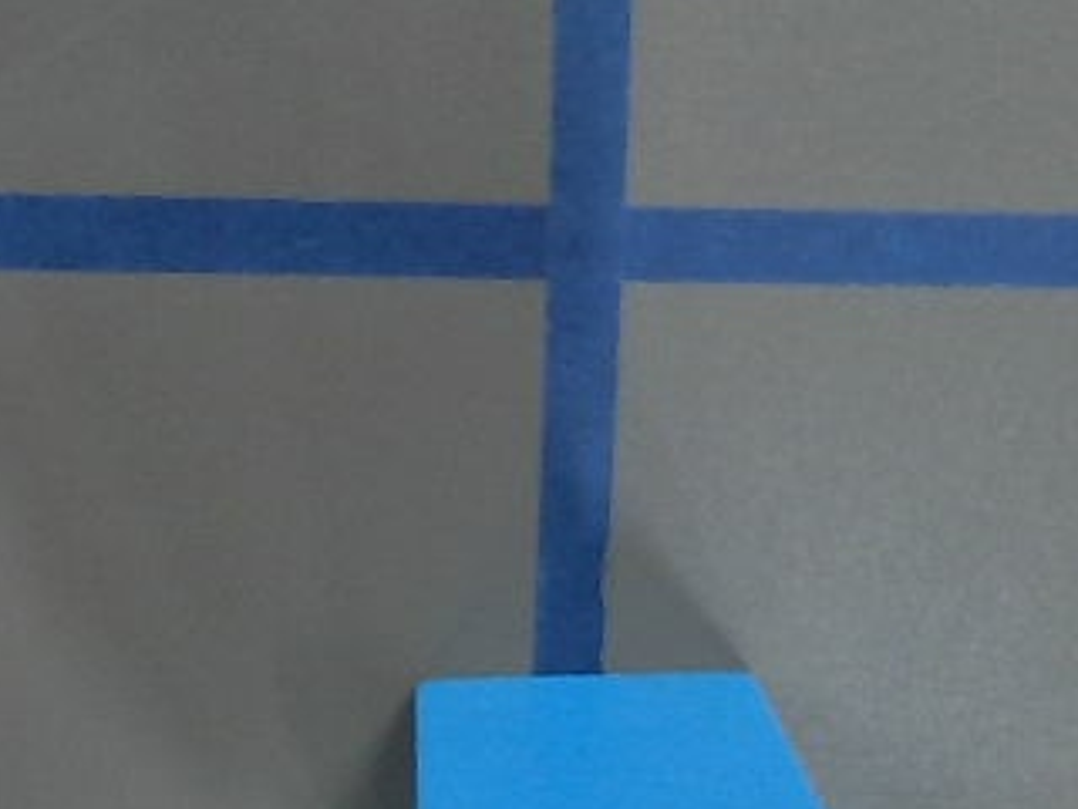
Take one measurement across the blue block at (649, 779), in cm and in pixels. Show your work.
Real size ≈ 4.8 cm
Edge pixels: (417, 774), (811, 784)
Apparent size = √((811 - 417)² + (784 - 774)²) = 394 px
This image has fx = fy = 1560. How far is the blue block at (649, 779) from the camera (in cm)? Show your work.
Depth = focal length × real size / apparent size = 1560 × 4.8 / 394 = 19.0 cm
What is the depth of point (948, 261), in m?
0.211
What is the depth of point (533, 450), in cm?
21.3
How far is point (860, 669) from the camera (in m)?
0.224
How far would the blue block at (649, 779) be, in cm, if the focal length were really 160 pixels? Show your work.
Depth = focal length × real size / apparent size = 160 × 4.8 / 394 = 1.9 cm
